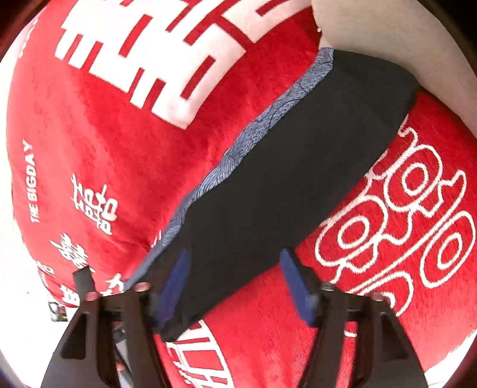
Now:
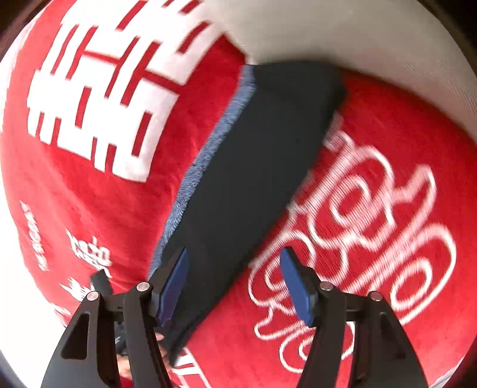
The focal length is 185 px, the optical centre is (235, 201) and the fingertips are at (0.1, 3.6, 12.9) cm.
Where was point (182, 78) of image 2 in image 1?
[254, 36]
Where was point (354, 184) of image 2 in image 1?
[418, 166]
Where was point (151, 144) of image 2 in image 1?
[204, 91]
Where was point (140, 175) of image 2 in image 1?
[181, 121]
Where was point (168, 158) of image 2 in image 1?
[216, 111]
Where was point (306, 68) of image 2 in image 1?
[388, 68]
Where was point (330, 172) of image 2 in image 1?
[402, 154]
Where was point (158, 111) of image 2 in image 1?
[222, 59]
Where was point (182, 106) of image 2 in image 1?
[247, 63]
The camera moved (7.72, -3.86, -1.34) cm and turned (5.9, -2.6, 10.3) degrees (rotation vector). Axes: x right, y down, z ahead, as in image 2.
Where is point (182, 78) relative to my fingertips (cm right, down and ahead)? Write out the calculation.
In image 1: (254, 36)
Lens distortion: too large to triangulate
Depth ~ 22.5 cm
Right of the camera ~ -8.0 cm
Down from the camera ~ -18.6 cm
Offset = (right, down, depth) - fingertips = (-8.0, -18.6, 22.5) - (0.1, 3.6, 12.9) = (-8.1, -22.2, 9.6) cm
If I closed now, would that point be between the fingertips? no
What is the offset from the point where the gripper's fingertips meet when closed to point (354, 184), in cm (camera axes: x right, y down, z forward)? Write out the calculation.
In image 1: (418, 166)
Lens distortion: too large to triangulate
Depth ~ 11.0 cm
Right of the camera ~ 8.3 cm
Down from the camera ~ -1.2 cm
Offset = (right, down, depth) - fingertips = (8.3, -1.2, 11.0) - (0.1, 3.6, 12.9) = (8.2, -4.8, -1.9) cm
If I closed now, would that point be between the fingertips? no
